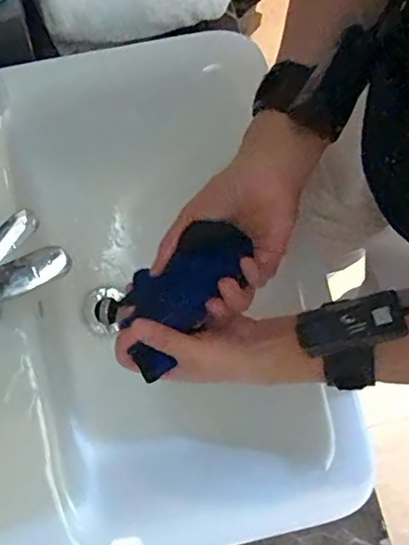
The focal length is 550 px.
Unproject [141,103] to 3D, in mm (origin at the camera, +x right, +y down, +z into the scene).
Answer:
(-75, -193, 640)

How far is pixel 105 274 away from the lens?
0.68m

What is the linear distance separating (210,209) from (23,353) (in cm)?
26.0

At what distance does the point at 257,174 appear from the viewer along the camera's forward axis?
415 millimetres

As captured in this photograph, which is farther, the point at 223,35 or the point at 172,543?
the point at 223,35

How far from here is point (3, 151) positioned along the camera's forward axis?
1.921 feet

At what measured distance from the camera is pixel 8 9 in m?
0.59

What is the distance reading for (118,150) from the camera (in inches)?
25.44

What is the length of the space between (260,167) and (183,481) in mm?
334

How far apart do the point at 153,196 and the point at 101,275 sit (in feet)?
0.39

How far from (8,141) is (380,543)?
612 millimetres

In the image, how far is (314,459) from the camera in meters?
0.57

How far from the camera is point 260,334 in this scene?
43.9 centimetres

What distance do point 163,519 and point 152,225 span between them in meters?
0.34

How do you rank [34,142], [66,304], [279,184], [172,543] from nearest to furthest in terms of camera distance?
[279,184] → [172,543] → [34,142] → [66,304]

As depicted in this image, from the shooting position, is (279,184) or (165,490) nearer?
(279,184)

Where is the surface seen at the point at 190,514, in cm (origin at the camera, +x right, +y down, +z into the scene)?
(-1.5, 24.1, 53.6)

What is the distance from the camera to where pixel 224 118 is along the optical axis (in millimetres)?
677

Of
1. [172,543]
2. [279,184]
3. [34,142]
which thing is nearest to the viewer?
[279,184]

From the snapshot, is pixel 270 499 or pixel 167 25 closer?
pixel 270 499

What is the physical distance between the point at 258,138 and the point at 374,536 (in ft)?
1.57

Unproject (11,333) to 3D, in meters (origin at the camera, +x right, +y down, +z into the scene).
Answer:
(-0.198, 0.062, 0.544)

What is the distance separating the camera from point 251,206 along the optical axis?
0.42 meters
